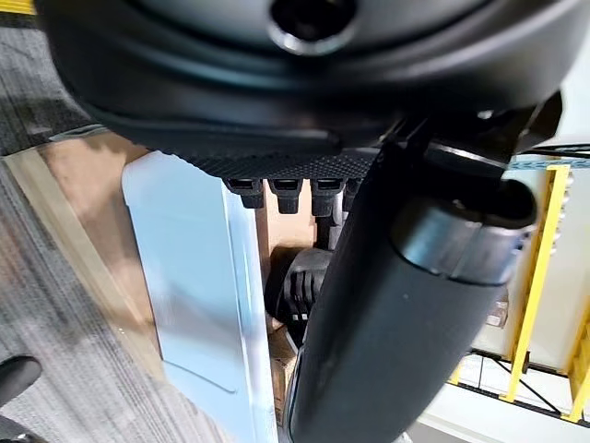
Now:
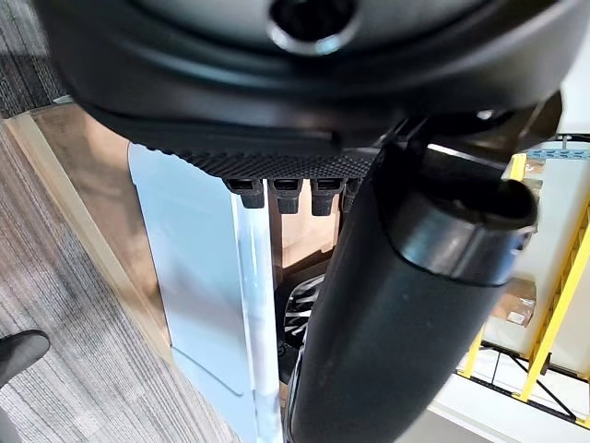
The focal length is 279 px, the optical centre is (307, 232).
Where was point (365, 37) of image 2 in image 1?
on the gripper
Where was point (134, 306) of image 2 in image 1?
[126, 326]
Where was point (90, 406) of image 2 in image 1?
[81, 433]
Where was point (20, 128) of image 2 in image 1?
[23, 162]
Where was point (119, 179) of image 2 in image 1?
[113, 203]
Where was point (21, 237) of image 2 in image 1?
[16, 264]
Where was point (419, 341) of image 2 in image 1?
on the gripper
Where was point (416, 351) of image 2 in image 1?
on the gripper
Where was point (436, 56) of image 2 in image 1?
on the gripper
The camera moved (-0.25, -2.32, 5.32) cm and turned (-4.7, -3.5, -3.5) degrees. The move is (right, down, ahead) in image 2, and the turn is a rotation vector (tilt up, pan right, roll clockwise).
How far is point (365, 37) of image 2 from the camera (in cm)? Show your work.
Same point in image 1: it moves with the camera, so can't triangulate
Depth by eye ≈ 4.1 cm
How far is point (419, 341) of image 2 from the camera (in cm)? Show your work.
Same point in image 1: it moves with the camera, so can't triangulate
Depth by eye ≈ 6.3 cm
